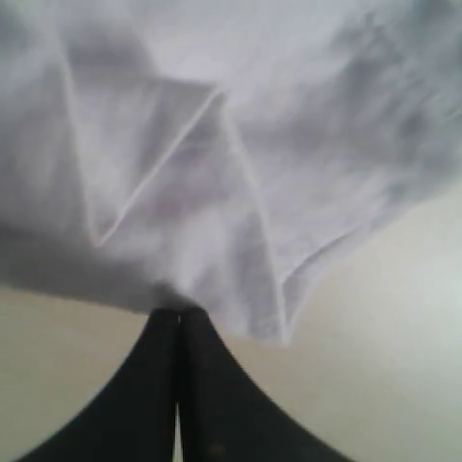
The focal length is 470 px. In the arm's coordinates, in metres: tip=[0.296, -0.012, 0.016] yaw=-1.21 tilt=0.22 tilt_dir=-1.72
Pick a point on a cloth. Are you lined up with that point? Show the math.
Cloth: at (160, 145)
Going straight down, the gripper lands at: (158, 277)
Error right in the image ≈ -0.001 m
Error up in the image ≈ 0.043 m
Image right, in the arm's axes = (cos(yaw), sin(yaw)) = (cos(-1.21), sin(-1.21)) = (0.353, -0.936)
Image up, in the arm's axes = (-sin(yaw), cos(yaw)) = (0.936, 0.353)
Move = error right * image right + error up * image up = -0.001 * (0.353, -0.936) + 0.043 * (0.936, 0.353) = (0.040, 0.016) m
Target = tip + move = (0.296, -0.012) + (0.040, 0.016) = (0.336, 0.004) m
Length of the move = sqrt(0.040^2 + 0.016^2) = 0.043 m
Lined up (within 0.02 m)? 0.043 >= 0.02, so no
